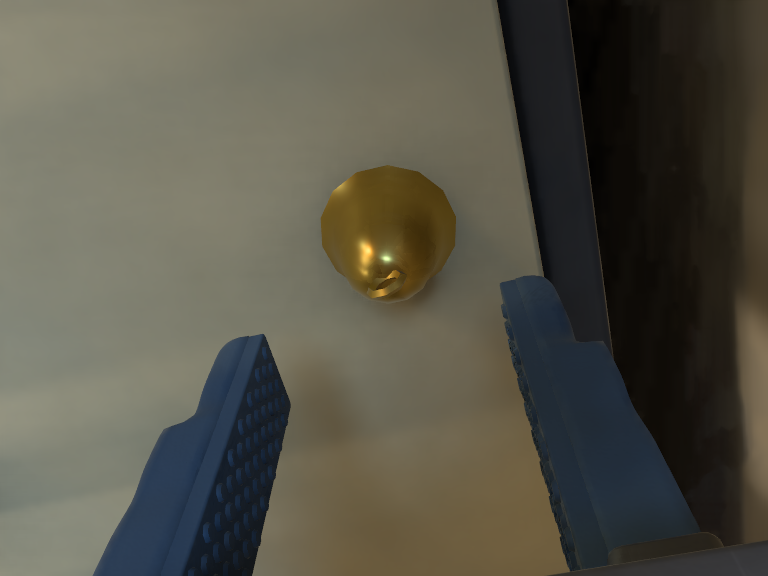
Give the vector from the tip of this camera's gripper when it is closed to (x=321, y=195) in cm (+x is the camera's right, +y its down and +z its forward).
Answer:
(-1.9, -3.9, 4.6)

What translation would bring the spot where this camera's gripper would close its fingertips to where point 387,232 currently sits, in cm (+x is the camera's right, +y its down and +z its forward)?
(0.0, -2.7, 2.4)

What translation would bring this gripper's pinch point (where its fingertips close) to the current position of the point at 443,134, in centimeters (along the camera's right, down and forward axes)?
(1.5, -5.4, 3.8)

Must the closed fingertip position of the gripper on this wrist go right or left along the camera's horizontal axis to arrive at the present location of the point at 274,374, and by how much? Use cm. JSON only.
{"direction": "left", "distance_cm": 2.5}

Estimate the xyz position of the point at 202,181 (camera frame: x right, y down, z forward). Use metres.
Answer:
(-0.051, -0.030, 0.199)

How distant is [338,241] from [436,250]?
1.05 inches

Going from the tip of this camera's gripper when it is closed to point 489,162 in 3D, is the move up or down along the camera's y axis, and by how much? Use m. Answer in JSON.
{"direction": "up", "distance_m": 0.047}

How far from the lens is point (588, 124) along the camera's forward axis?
1.452 ft

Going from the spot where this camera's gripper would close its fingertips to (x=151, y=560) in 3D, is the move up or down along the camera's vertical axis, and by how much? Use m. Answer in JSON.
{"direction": "down", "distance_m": 0.025}

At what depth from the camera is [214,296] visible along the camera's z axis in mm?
215

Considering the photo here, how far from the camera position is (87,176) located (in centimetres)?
19.9

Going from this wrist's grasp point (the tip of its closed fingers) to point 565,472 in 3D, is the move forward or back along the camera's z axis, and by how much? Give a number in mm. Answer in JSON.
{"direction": "back", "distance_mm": 60}

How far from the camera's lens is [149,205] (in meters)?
0.20

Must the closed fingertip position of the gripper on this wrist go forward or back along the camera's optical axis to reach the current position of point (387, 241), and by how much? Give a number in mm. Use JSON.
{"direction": "forward", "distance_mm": 23}

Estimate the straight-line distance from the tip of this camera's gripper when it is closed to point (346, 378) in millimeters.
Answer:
77

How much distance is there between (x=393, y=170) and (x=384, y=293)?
0.04 m

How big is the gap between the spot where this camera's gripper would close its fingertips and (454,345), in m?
0.07

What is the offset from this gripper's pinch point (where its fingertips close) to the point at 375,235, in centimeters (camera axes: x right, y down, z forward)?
(-0.4, -2.6, 2.5)

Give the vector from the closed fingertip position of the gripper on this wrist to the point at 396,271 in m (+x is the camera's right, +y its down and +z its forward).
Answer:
(0.002, -0.017, 0.021)

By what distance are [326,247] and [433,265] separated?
0.04 m
